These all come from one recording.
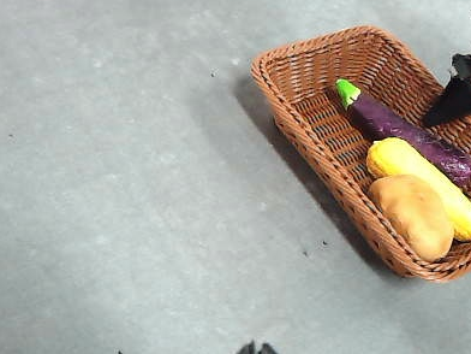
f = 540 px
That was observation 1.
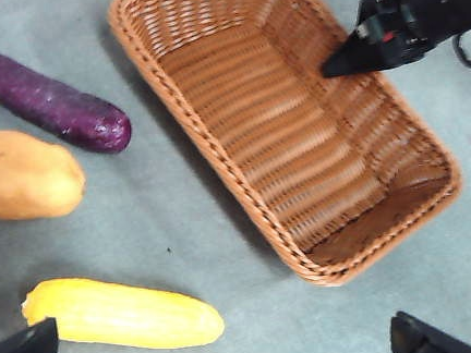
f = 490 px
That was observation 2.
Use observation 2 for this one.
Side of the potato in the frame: left.
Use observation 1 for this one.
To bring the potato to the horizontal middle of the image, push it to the left.
